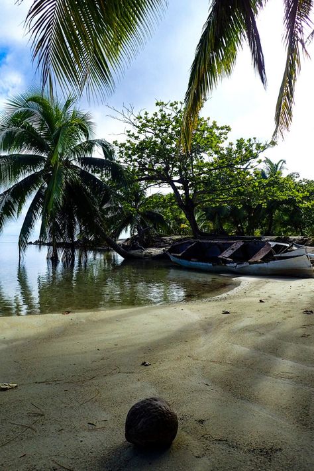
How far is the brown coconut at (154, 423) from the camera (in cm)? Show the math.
Edge pixels: (124, 424), (178, 424)
True size ≈ 31.5 cm
Apparent size = 178 - 124 = 54 px
Focal length ≈ 300 px
Depth = focal length · true size / apparent size = 300 · 31.5 / 54 = 175.0 cm
